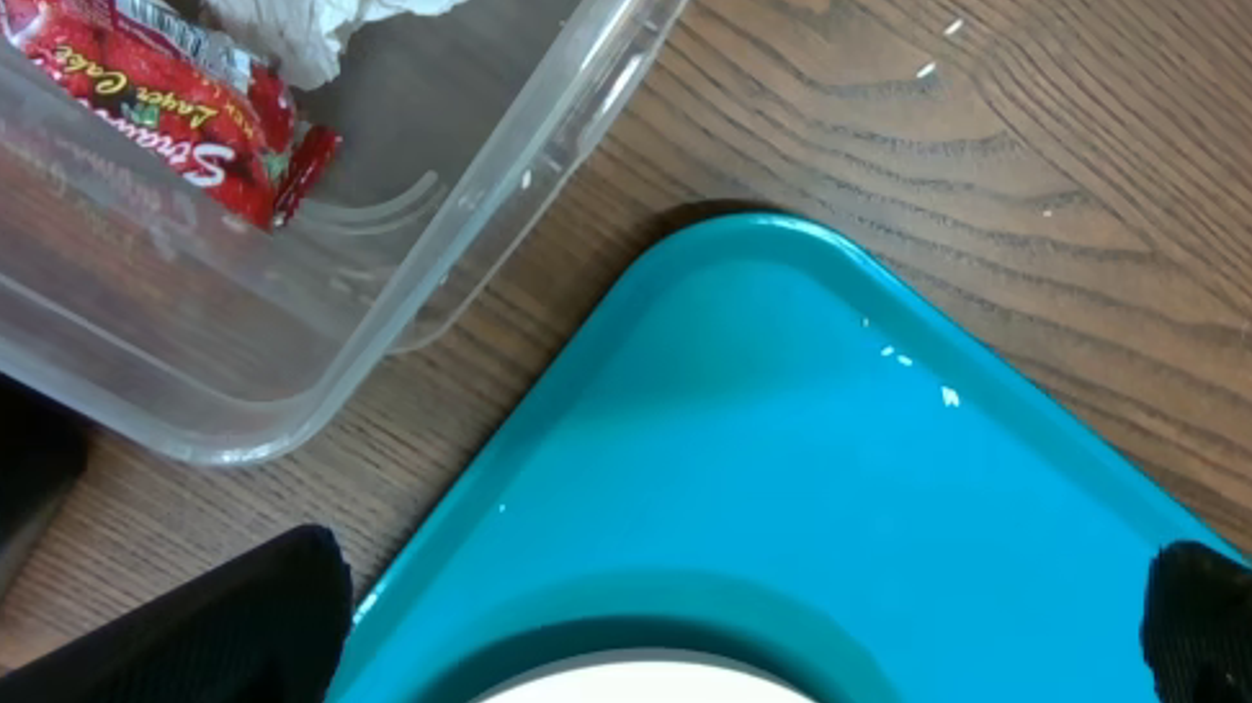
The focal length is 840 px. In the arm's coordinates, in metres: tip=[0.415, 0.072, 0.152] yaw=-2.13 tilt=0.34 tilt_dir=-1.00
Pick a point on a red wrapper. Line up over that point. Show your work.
Red wrapper: pixel (161, 73)
Where the gripper would land: (666, 316)
Gap right in the picture ≈ -0.118 m
Gap up in the picture ≈ 0.064 m
Picture right, in the arm's axes = (cos(yaw), sin(yaw)) = (cos(-2.13), sin(-2.13)) = (-0.531, -0.848)
Picture up, in the arm's axes = (-sin(yaw), cos(yaw)) = (0.848, -0.531)
Move = gap right * picture right + gap up * picture up = -0.118 * (-0.531, -0.848) + 0.064 * (0.848, -0.531) = (0.117, 0.066) m
New position = tip + move = (0.415, 0.072) + (0.117, 0.066) = (0.532, 0.138) m
Distance to move = sqrt(0.117^2 + 0.066^2) = 0.134 m
Lined up before the move (within 0.02 m)? 0.134 >= 0.02, so no
